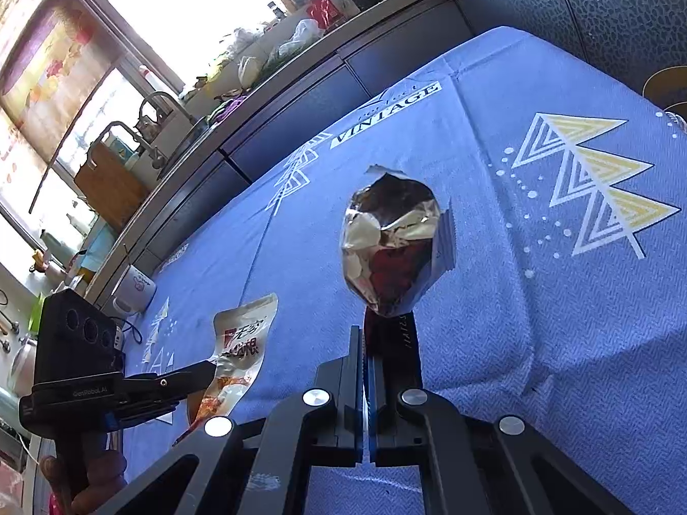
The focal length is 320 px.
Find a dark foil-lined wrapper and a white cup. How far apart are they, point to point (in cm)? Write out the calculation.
Dark foil-lined wrapper: pixel (396, 236), depth ≈ 8.2 cm
White cup: pixel (135, 291), depth ≈ 56.3 cm
Difference in the image plane ≈ 52.0 cm
Depth difference = 56.3 − 8.2 = 48.1 cm
Distance = √(difference in the image plane² + depth difference²) = √(52.0² + 48.1²) = 70.8 cm
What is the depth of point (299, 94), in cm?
69.0
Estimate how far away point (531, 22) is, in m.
0.468
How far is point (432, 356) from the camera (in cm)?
15.8
